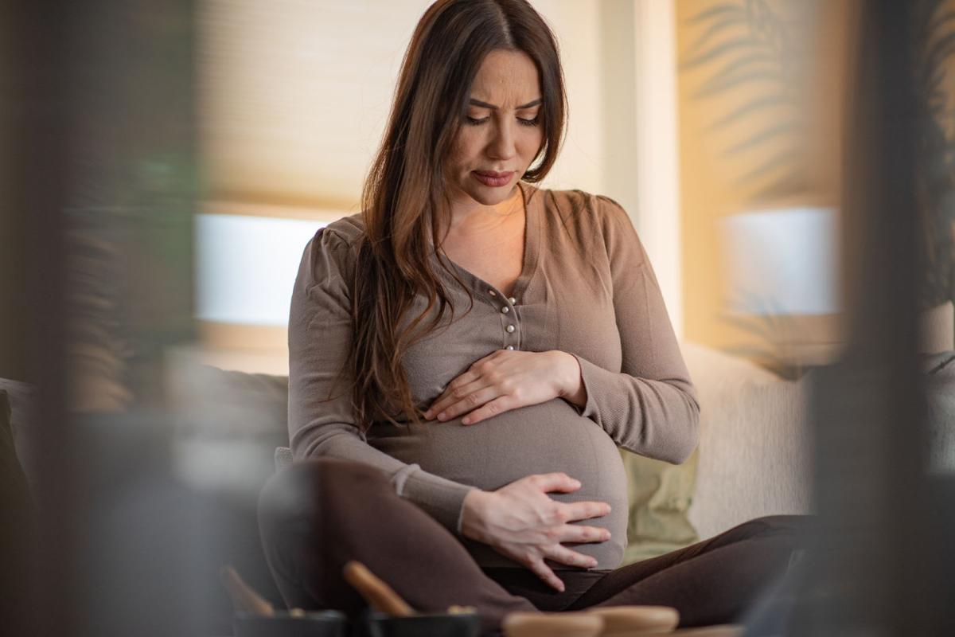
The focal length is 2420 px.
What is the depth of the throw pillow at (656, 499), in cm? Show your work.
Opposite edges: (631, 453), (631, 563)
Physical span across the view ≈ 16.3 cm
Span in the image = 563 - 453 = 110 px
Depth = focal length × physical span / span in the image = 2420 × 16.3 / 110 = 358.6 cm
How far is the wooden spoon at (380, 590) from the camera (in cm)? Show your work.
Opposite edges: (346, 563), (403, 617)
Physical span across the view ≈ 7.2 cm
Span in the image = √((403 - 346)² + (617 - 563)²) = 79 px
Depth = focal length × physical span / span in the image = 2420 × 7.2 / 79 = 220.6 cm
